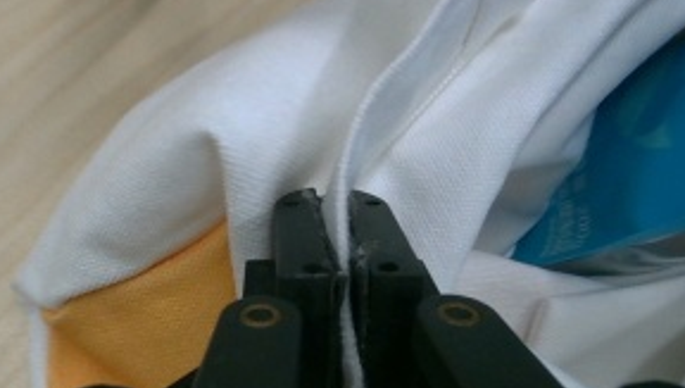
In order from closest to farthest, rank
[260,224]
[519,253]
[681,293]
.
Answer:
[260,224] < [681,293] < [519,253]

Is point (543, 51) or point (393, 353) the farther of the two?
point (543, 51)

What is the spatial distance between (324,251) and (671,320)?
0.096 metres

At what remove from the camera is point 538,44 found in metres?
0.141

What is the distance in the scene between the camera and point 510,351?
6.6 centimetres

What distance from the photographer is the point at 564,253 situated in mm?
147

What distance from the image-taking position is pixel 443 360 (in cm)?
6.4

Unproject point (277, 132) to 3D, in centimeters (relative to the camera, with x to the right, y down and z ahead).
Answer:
(-1.4, -1.3, 10.7)

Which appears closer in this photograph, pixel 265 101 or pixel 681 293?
pixel 265 101

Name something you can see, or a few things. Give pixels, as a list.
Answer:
- pouch [683,148]

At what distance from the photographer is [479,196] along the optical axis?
0.125 metres

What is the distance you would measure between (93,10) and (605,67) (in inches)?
6.40

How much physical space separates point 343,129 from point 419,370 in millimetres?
64

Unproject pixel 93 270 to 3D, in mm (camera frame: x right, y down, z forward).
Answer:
(-56, 17, 111)

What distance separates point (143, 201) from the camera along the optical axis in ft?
0.336

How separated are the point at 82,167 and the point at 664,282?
0.163 metres

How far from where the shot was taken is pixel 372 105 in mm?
112

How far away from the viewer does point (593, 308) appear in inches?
5.42
